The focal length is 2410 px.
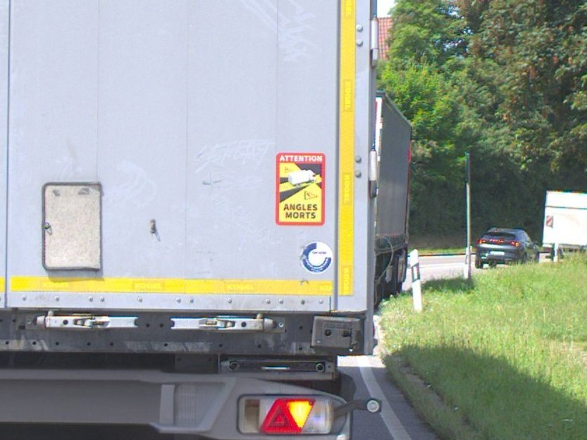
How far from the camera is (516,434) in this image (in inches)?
566

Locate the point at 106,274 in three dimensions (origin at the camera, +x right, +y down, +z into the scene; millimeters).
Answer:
(-667, 195, 8579)

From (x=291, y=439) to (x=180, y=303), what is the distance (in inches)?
24.6

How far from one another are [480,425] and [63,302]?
7234 mm

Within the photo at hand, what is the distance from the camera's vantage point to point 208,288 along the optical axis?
8310 millimetres

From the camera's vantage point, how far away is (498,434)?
15.4 metres

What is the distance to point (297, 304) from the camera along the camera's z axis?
27.3 feet

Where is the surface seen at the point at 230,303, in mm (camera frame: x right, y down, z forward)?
(-216, 287, 8304)

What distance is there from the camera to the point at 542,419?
1581 cm

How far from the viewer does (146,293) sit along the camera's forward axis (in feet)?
27.3

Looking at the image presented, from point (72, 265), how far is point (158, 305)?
433 millimetres

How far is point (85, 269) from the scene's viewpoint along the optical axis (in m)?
8.55

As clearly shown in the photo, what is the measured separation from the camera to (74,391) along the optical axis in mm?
12581

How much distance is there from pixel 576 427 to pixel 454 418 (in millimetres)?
1591

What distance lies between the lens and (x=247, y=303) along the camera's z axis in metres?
8.31

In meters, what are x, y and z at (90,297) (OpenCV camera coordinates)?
(-0.70, 0.26, 8.29)
